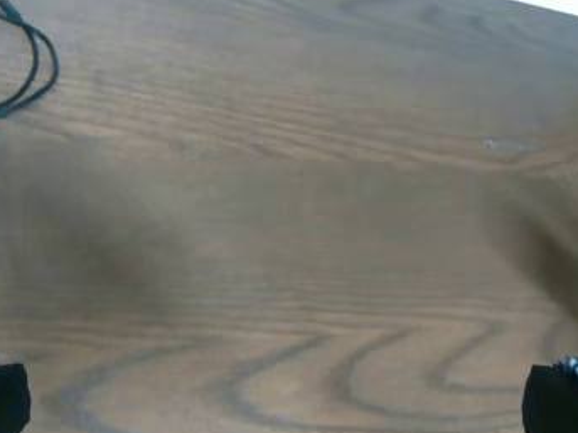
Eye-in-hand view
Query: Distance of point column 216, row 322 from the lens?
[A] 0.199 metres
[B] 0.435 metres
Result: [B]
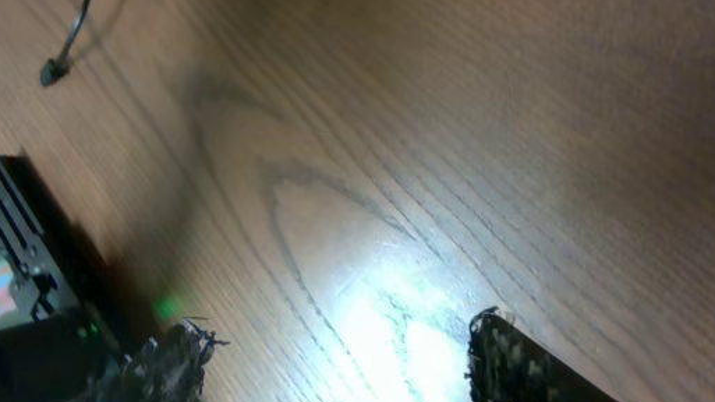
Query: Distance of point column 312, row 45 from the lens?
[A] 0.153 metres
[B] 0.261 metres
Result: [B]
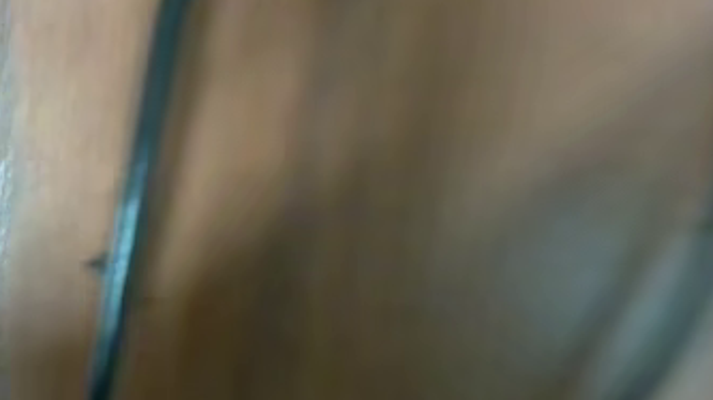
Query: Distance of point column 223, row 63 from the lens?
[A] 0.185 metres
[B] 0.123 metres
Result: [B]
